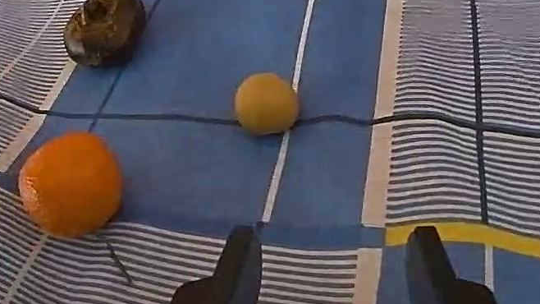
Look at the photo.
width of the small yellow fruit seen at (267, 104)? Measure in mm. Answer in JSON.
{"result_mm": 25}
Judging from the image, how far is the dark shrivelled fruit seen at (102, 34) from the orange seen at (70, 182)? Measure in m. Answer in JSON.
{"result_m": 0.090}
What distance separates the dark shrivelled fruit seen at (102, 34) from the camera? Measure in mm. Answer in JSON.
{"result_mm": 230}
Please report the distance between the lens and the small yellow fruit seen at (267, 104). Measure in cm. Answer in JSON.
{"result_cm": 19.0}
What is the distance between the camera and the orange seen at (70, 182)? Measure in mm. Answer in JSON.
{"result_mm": 168}
